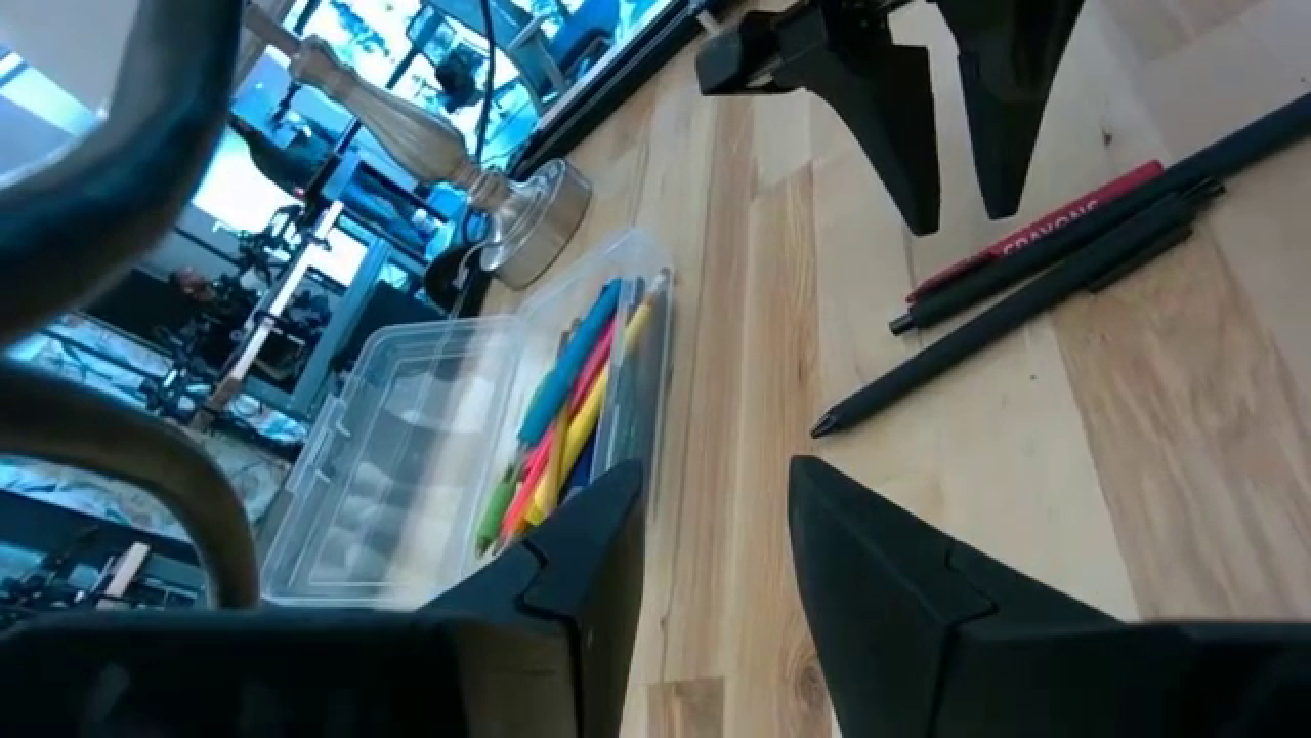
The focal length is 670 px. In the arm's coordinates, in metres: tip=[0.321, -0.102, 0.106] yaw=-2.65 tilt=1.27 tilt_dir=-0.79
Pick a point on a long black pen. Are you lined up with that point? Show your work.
Long black pen: pixel (1139, 238)
Going straight down, the gripper lands at: (1008, 693)
Gap right in the image: about 0.086 m
Gap up in the image: about 0.105 m
Image right, in the arm's axes = (cos(yaw), sin(yaw)) = (cos(-2.65), sin(-2.65)) = (-0.882, -0.472)
Image up, in the arm's axes = (-sin(yaw), cos(yaw)) = (0.472, -0.882)
Move = gap right * image right + gap up * image up = 0.086 * (-0.882, -0.472) + 0.105 * (0.472, -0.882) = (-0.026, -0.133) m
New position = tip + move = (0.321, -0.102) + (-0.026, -0.133) = (0.295, -0.235) m
Distance to move = sqrt((-0.026)^2 + (-0.133)^2) = 0.136 m
Lined up (within 0.02 m)? 0.136 >= 0.02, so no
